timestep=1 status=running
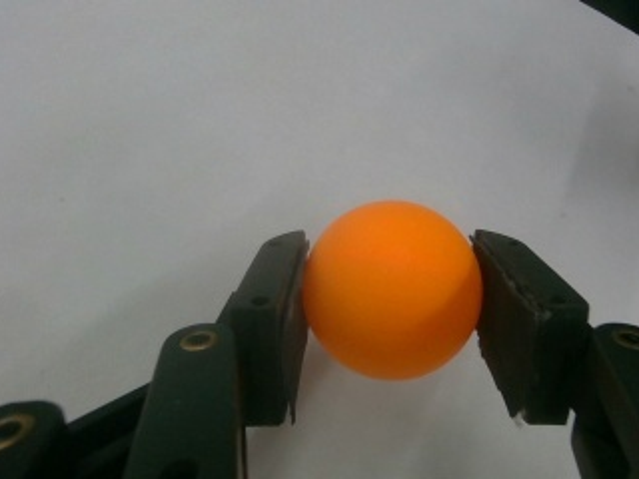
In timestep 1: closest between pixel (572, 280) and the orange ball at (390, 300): The orange ball at (390, 300)
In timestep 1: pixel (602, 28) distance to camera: 31 cm
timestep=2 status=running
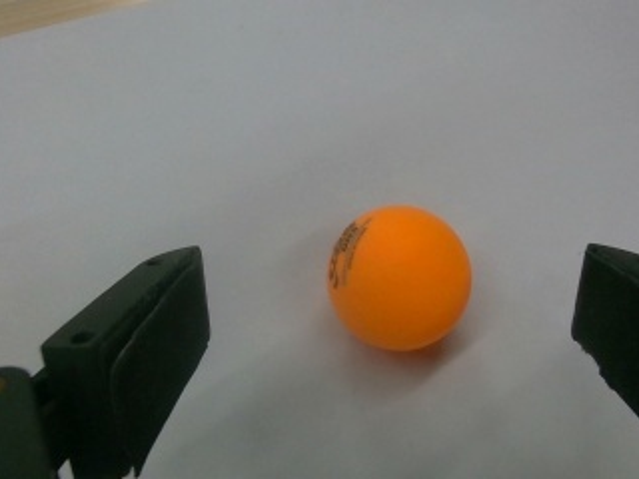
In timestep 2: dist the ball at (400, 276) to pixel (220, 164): 10 cm
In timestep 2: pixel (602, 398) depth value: 12 cm
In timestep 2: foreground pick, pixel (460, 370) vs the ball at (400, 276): The ball at (400, 276)
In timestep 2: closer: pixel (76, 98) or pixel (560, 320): Pixel (560, 320)
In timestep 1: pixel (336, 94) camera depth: 20 cm
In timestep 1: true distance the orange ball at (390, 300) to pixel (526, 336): 2 cm
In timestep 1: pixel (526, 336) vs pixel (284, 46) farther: Pixel (284, 46)
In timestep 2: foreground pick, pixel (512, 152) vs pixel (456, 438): Pixel (456, 438)
